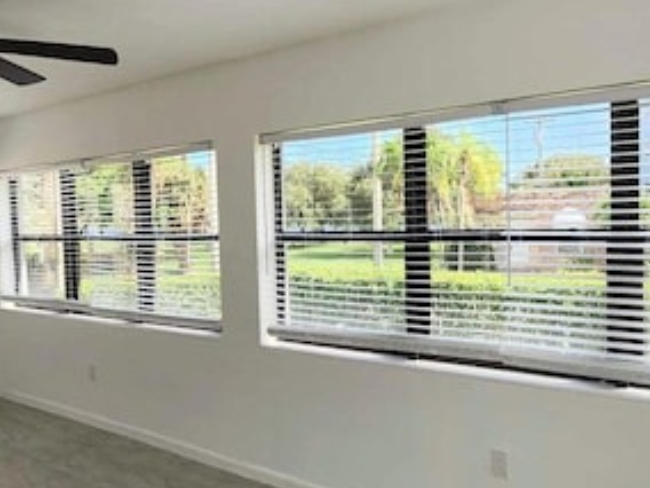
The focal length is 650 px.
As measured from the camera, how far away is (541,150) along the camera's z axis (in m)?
2.61

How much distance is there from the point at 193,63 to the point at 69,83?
1.03m

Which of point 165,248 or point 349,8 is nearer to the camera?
point 349,8

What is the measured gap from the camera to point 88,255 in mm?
5111

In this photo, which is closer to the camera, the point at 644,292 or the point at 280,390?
the point at 644,292

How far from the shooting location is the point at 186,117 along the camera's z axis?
4135 millimetres

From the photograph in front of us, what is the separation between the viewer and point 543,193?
2.62 metres

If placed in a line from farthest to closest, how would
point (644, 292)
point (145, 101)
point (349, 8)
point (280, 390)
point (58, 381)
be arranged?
1. point (58, 381)
2. point (145, 101)
3. point (280, 390)
4. point (349, 8)
5. point (644, 292)

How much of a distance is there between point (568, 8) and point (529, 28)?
0.17 m

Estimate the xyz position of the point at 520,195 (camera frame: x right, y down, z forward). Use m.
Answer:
(0.84, -0.20, 2.70)

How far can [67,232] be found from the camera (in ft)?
17.3

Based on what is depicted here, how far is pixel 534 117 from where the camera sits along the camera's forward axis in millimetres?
2621

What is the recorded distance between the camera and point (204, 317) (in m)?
4.20

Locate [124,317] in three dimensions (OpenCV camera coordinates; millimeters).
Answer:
(-1394, 525, 4823)

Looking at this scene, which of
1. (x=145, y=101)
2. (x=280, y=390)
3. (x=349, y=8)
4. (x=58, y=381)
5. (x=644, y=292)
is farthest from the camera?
(x=58, y=381)

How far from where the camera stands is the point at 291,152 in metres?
3.64

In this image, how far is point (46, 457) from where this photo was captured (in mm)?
4380

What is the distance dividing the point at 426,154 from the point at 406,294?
0.69 meters

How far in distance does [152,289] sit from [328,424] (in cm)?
178

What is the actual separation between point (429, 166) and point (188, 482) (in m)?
2.28

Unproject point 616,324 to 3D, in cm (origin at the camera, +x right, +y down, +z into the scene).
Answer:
(115, 31, 242)

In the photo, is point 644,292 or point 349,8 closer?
point 644,292

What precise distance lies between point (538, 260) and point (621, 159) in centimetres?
53
